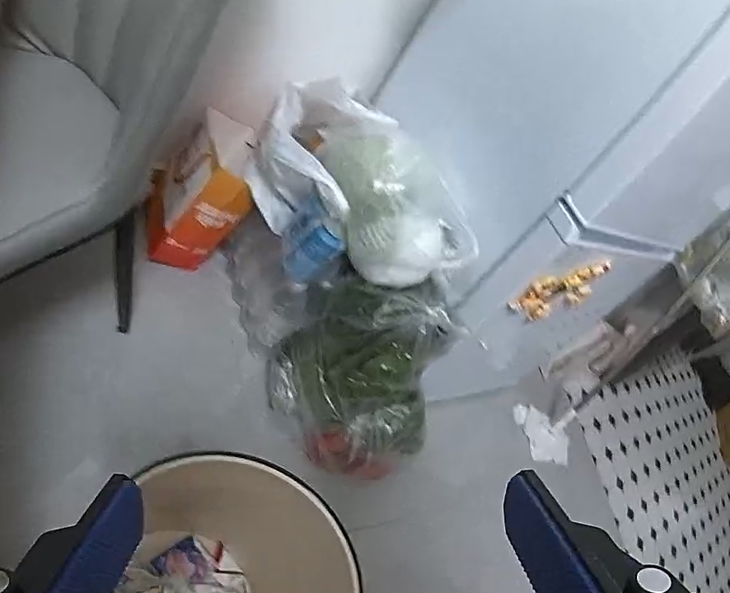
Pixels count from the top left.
Give the pixel coordinates of a fridge. Answer in JSON.

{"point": [652, 60]}

If I drew a straight line from the surface at 49,283 to the surface at 347,394, how long would it be, in centimeters? Round it. Answer in JSON.

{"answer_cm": 67}

What is the distance between the camera and the orange box, in centimeters? Round it. Answer in JSON.

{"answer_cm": 93}

